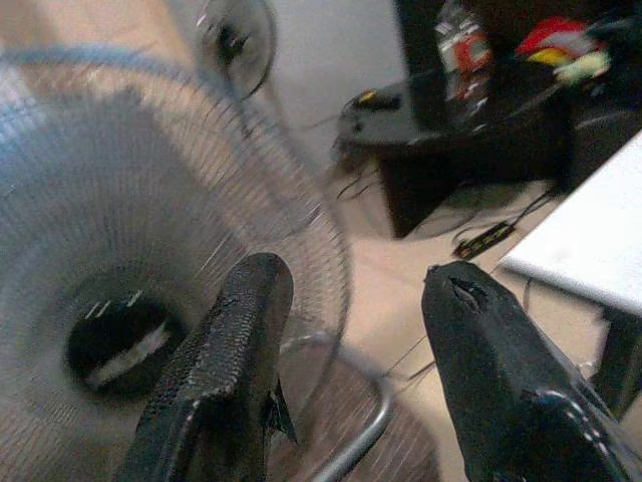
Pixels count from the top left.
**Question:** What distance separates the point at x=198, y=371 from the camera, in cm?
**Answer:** 6.1

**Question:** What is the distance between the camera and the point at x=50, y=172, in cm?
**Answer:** 30.9

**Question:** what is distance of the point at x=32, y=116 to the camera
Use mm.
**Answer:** 301

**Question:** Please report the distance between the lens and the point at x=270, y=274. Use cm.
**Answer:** 8.6

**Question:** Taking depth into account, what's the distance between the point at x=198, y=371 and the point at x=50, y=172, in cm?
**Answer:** 31.9

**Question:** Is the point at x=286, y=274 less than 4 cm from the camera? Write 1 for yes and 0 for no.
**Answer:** 0

